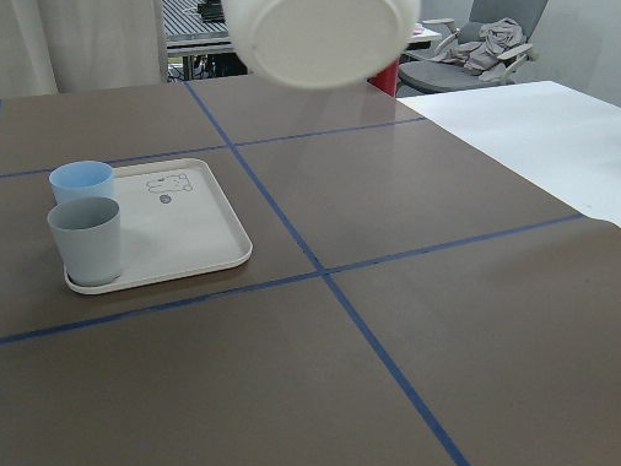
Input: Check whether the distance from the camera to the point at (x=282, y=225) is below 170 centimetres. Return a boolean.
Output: True
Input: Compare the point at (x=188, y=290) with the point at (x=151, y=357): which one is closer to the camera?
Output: point at (x=151, y=357)
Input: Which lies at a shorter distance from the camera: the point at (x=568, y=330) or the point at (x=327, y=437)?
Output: point at (x=327, y=437)
